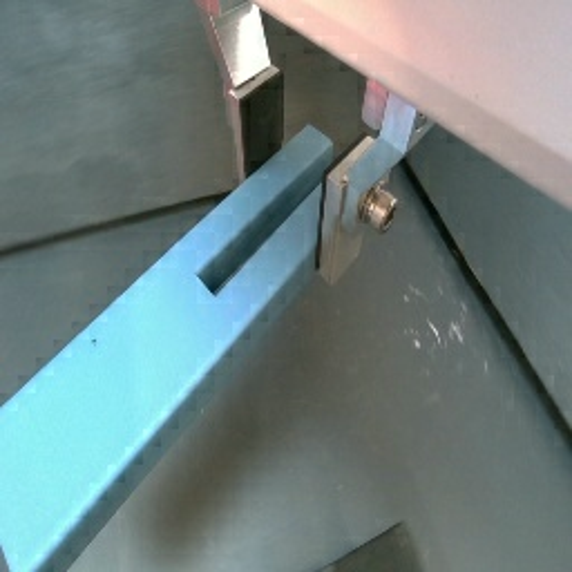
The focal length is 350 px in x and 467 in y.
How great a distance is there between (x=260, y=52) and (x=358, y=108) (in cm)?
18.4

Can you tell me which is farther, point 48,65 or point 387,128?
point 48,65

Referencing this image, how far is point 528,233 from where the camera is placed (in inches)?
8.96

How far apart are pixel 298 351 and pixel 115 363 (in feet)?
0.446

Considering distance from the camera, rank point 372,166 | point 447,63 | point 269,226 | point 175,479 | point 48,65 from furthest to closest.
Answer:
point 48,65, point 175,479, point 269,226, point 372,166, point 447,63

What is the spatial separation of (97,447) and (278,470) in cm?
11.8

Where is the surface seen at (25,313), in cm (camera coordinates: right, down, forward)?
(-17.2, 1.4, 23.4)

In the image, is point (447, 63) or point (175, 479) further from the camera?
point (175, 479)

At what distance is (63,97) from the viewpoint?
0.794ft

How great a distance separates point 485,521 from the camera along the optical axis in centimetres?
18.4

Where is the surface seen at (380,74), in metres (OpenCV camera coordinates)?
(0.022, -0.034, 0.075)

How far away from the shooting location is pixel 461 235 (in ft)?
0.840

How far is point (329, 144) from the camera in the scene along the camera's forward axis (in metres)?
0.156

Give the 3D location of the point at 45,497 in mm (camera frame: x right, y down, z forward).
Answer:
(-61, 41, 90)

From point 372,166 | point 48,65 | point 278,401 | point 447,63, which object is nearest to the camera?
point 447,63

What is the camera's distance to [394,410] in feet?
0.692

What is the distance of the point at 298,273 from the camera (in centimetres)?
12.8

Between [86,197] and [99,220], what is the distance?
0.049ft

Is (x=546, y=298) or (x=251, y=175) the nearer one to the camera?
(x=251, y=175)

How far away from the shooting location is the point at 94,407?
0.331 feet

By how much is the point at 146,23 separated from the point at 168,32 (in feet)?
0.051

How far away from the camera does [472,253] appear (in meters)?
0.248
